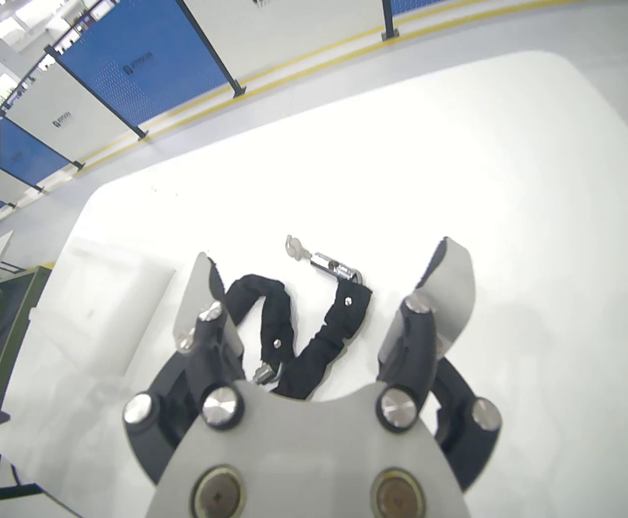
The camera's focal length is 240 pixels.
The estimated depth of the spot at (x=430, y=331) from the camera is 7.5cm.
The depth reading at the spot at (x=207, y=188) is 41.1cm.
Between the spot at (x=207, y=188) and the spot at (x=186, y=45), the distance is 246.6cm.
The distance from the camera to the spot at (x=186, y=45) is 194.2cm.
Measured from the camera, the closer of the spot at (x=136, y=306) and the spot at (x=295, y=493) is the spot at (x=295, y=493).
